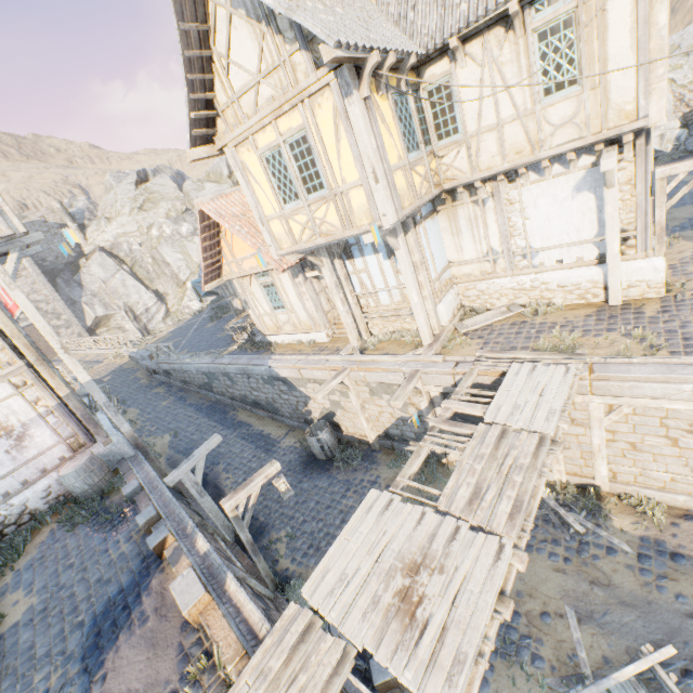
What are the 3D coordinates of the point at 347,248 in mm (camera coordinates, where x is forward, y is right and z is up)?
(11203, 18, 3168)

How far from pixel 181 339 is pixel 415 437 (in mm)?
18406

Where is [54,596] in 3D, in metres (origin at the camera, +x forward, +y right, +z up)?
(7.18, -6.05, -5.17)

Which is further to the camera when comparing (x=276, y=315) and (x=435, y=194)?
(x=276, y=315)

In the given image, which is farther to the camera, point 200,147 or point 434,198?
point 434,198

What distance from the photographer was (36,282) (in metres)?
35.8

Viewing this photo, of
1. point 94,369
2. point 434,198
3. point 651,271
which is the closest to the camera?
point 651,271

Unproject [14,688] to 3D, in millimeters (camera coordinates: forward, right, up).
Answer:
(5719, -5477, -5638)

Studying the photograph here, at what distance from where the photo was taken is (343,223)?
8242 millimetres

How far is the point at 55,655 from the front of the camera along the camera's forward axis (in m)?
5.97

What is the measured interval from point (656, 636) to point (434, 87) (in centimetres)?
1199

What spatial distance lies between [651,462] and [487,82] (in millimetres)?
9095

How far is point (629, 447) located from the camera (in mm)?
7449

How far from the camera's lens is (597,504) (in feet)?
26.1

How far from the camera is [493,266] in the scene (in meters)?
10.6

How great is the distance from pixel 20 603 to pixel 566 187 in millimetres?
15606

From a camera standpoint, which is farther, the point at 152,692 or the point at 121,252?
the point at 121,252

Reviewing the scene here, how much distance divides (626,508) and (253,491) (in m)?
8.46

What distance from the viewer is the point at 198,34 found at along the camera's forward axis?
723 centimetres

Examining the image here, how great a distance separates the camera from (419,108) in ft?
28.3

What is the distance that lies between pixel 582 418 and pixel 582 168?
5.86 metres

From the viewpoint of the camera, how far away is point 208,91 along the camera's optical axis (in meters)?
8.05

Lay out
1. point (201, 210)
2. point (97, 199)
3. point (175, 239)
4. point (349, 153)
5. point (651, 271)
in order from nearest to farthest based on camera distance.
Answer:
point (349, 153) → point (651, 271) → point (201, 210) → point (175, 239) → point (97, 199)
